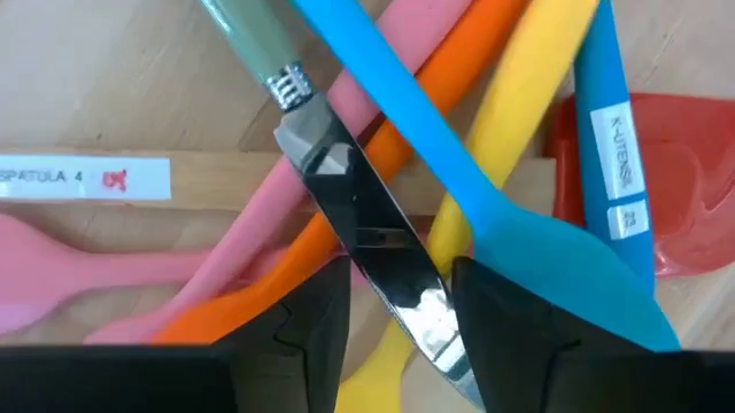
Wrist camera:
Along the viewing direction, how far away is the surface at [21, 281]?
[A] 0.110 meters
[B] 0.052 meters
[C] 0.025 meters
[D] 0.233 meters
A
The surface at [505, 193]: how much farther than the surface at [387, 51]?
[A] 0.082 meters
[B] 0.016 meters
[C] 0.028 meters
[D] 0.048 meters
C
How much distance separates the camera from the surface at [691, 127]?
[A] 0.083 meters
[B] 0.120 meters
B
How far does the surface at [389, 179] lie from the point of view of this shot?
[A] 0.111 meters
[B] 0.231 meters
A
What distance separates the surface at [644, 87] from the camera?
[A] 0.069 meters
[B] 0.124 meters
B
